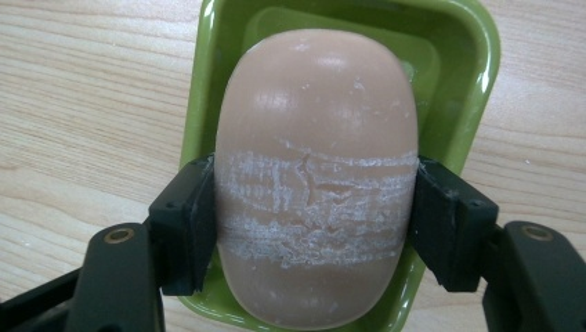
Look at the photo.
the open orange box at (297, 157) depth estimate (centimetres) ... Not in view.
range to the pinkish oval soap bar at (315, 139) (centimetres) ... 7.2
